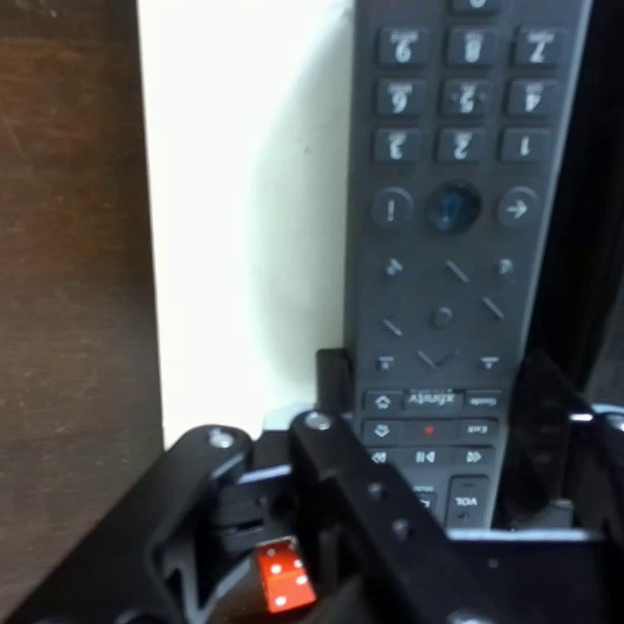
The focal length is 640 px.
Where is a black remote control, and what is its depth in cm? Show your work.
Pixel: (453, 217)
Edge pixels: (347, 255), (538, 264)
Span in pixels = sqrt((538 - 347)^2 + (264 - 255)^2) = 191 px
Actual span ≈ 4.4 cm
Depth = focal length * actual span / span in pixels = 640 * 4.4 / 191 = 14.7 cm
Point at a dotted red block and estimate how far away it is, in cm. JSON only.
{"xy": [284, 579], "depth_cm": 19.5}
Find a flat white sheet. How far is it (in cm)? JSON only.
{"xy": [221, 259], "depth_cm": 15.8}
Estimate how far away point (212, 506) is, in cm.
10.8
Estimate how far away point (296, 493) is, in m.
0.12
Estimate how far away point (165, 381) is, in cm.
16.8
